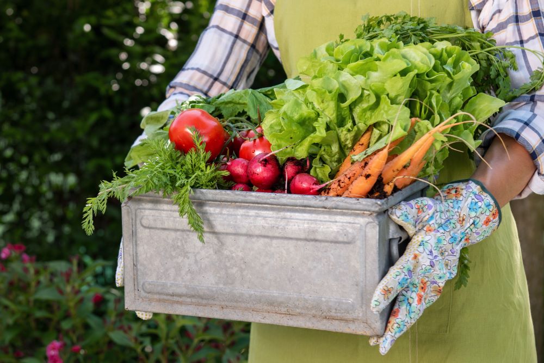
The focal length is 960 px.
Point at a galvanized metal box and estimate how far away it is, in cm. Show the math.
Position in the image: (261, 259)
Endpoints: (124, 257), (392, 259)
Span in pixels = √((392 − 124)² + (259 − 257)²) = 268 px
True span ≈ 32.4 cm
Depth = focal length × true span / span in pixels = 960 × 32.4 / 268 = 116.1 cm
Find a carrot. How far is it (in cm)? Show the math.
Position in the image: (413, 151)
Endpoints: (382, 178), (454, 115)
Span in pixels = √((454 − 382)² + (178 − 115)²) = 96 px
True span ≈ 11.6 cm
Depth = focal length × true span / span in pixels = 960 × 11.6 / 96 = 116.0 cm
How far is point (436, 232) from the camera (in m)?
1.160
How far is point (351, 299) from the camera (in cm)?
113.2
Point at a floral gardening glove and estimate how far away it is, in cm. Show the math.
Position in the image: (432, 251)
Endpoints: (371, 344), (476, 181)
Span in pixels = √((476 − 371)² + (344 − 181)²) = 194 px
True span ≈ 23.5 cm
Depth = focal length × true span / span in pixels = 960 × 23.5 / 194 = 116.3 cm
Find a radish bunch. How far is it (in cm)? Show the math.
Position in the image: (272, 175)
Endpoints: (222, 167), (323, 185)
Span in pixels = √((323 − 222)² + (185 − 167)²) = 103 px
True span ≈ 13.3 cm
Depth = focal length × true span / span in pixels = 960 × 13.3 / 103 = 124.0 cm
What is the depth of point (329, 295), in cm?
114.1
